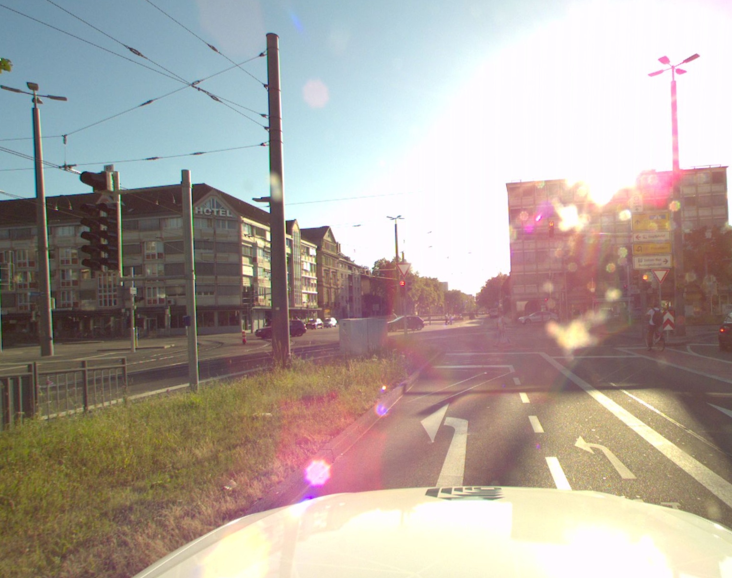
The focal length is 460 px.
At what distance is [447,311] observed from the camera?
68.5m

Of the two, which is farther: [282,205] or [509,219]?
[509,219]

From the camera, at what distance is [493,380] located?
9.99 m

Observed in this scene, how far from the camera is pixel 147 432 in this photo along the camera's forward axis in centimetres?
619

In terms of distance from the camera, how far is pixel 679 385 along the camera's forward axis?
8247 mm

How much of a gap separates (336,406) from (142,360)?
17.4 metres

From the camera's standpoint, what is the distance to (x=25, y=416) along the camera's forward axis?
668 centimetres

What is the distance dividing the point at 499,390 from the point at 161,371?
11.4 m

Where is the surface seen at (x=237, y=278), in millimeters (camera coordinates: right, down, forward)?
(-16959, -1349, 69682)

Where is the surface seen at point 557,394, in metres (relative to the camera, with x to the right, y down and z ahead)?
(3.54, 1.91, 7.96)

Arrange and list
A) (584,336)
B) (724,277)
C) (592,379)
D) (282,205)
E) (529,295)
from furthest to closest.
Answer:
(529,295), (724,277), (584,336), (282,205), (592,379)

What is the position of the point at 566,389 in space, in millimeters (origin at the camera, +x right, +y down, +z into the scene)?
(3891, 1920, 8357)

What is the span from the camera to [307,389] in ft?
30.5

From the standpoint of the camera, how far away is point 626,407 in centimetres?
655

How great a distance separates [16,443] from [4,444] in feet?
1.20

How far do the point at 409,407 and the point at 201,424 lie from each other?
2.96 metres

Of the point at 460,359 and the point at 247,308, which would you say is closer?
the point at 460,359

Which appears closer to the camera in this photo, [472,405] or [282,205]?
[472,405]

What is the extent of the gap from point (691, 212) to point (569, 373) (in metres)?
60.2

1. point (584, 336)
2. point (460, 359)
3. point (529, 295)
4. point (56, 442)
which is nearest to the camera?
point (56, 442)

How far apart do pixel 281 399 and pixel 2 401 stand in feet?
11.1

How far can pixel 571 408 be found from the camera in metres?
6.81

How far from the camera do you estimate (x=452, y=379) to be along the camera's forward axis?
34.2ft
